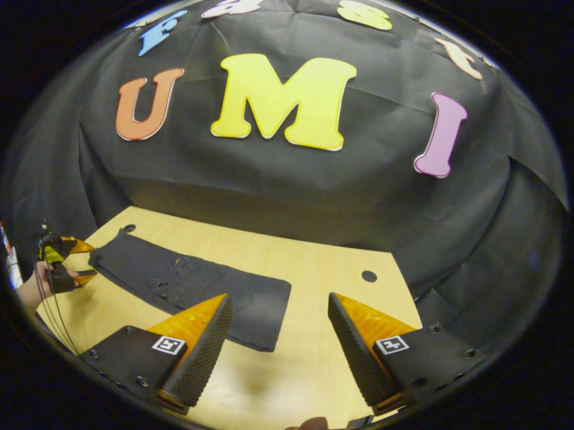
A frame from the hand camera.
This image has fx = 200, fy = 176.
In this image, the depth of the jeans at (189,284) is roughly 39.1 centimetres.
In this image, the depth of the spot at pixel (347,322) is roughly 9.5 centimetres.
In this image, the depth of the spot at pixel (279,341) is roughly 33.1 centimetres.
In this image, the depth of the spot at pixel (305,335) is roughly 35.2 centimetres.
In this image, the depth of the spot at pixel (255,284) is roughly 43.2 centimetres.
